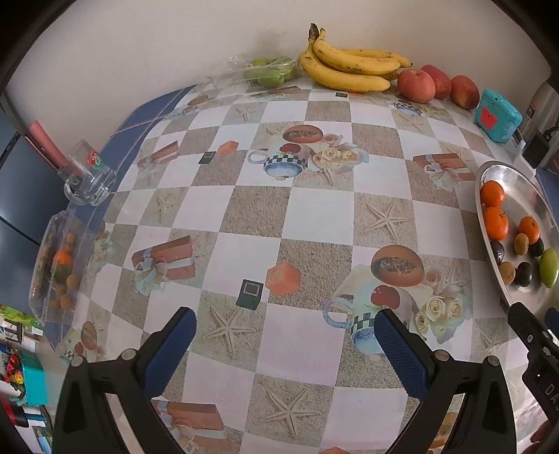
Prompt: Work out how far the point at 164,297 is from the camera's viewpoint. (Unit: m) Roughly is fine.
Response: approx. 0.19 m

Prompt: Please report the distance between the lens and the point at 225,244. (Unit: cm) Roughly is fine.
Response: approx. 21 cm

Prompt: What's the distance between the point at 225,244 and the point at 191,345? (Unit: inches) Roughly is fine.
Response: approx. 4 in

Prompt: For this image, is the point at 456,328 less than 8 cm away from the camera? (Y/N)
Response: N

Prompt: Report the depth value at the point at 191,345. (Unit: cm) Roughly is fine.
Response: approx. 17 cm

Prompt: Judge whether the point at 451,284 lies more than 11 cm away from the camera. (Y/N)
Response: Y

